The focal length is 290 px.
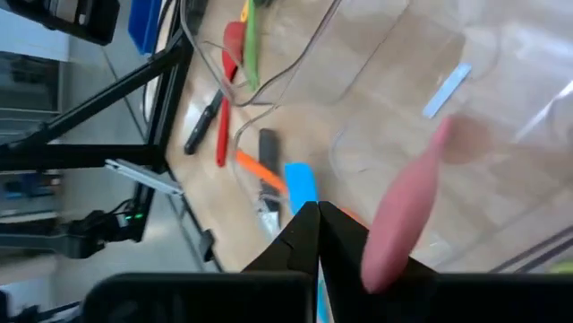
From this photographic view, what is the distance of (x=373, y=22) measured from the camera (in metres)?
0.247

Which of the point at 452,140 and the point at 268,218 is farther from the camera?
the point at 268,218

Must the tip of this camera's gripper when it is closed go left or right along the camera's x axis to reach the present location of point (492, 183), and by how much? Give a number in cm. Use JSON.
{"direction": "right", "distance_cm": 12.5}

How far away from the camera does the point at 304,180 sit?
0.295 m

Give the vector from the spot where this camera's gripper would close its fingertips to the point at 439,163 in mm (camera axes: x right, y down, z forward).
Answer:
(101, -17, 103)

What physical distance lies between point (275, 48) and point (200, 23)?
8.25 inches

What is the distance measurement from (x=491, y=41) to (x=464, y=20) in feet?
0.083

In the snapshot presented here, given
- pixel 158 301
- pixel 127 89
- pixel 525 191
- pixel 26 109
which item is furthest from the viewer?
pixel 26 109

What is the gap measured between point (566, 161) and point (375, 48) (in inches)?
6.07

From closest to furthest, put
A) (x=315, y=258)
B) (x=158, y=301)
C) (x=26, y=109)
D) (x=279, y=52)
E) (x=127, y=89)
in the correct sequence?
(x=158, y=301)
(x=315, y=258)
(x=279, y=52)
(x=127, y=89)
(x=26, y=109)

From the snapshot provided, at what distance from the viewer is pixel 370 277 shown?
0.181 feet

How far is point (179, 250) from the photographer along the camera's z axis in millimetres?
2703

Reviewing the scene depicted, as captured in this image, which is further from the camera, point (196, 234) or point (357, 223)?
point (196, 234)

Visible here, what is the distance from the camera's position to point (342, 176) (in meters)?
0.280

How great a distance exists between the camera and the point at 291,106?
12.91 inches

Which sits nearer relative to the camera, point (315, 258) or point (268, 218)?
point (315, 258)

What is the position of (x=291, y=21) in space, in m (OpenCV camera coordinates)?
(0.002, -0.157, 0.321)

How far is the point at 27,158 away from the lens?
1.515 feet

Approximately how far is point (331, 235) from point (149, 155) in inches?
23.58

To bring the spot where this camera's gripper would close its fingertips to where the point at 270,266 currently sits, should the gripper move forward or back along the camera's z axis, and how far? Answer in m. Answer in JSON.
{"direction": "back", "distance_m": 0.051}

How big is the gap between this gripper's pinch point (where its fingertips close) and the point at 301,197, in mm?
188

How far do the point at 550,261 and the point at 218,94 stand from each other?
41.9 centimetres

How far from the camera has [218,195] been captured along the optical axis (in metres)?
0.463

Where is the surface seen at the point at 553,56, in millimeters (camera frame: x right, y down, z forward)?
(154, -61, 165)

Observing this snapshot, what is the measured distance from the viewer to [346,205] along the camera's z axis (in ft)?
0.908

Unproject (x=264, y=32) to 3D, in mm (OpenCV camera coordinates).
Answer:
(-31, -160, 355)

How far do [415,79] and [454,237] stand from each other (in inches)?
4.83
